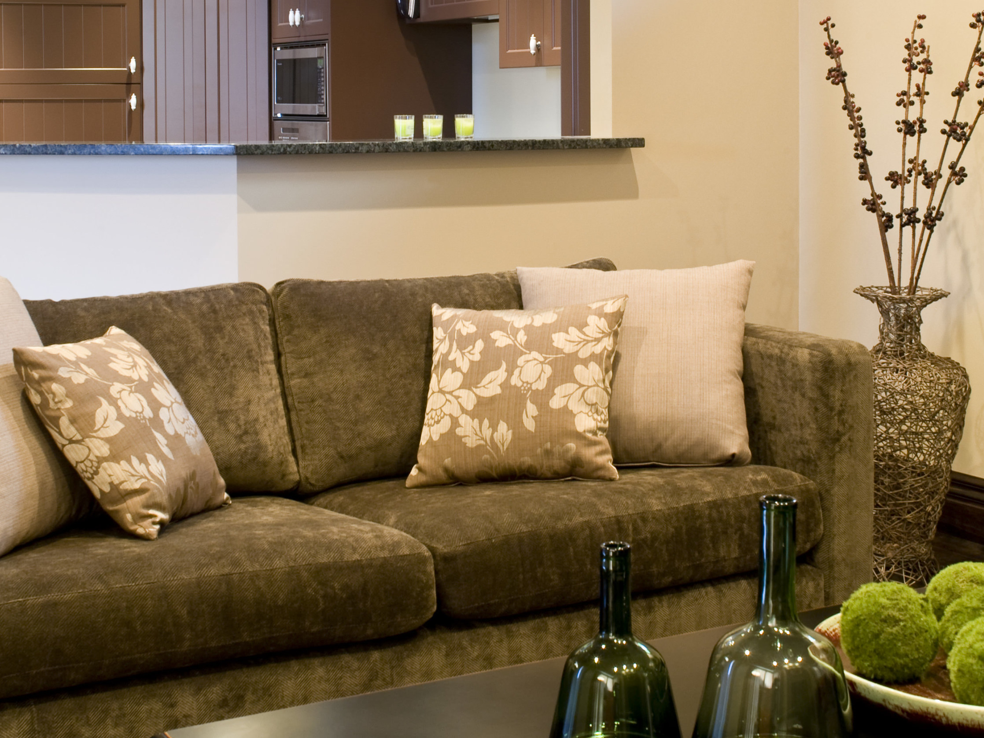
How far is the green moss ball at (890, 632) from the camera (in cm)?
171.9
